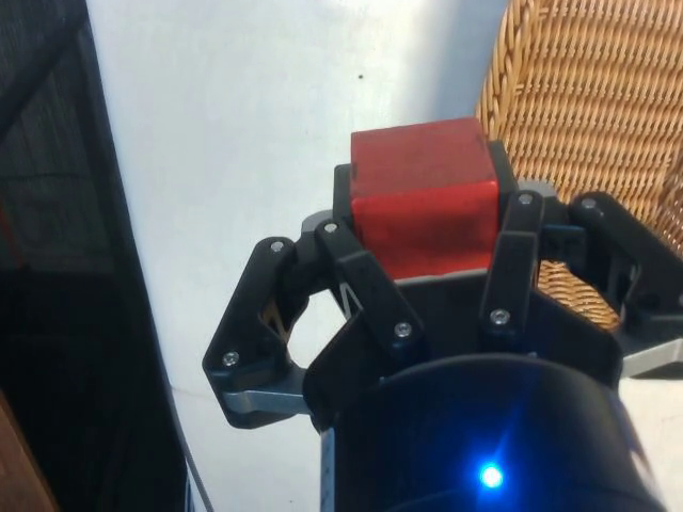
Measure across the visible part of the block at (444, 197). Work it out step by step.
Real span ≈ 4.1 cm
Edge pixels: (351, 210), (498, 191)
Span in the image = √((498 − 351)² + (210 − 191)²) = 148 px
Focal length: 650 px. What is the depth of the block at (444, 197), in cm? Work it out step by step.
Distance from the camera = focal length × real span / span in the image = 650 × 4.1 / 148 = 18.0 cm
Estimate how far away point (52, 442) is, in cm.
137.2
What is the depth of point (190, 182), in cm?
48.2
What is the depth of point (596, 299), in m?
0.522
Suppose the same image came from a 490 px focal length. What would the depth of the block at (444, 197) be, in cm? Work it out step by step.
Distance from the camera = focal length × real span / span in the image = 490 × 4.1 / 148 = 13.6 cm
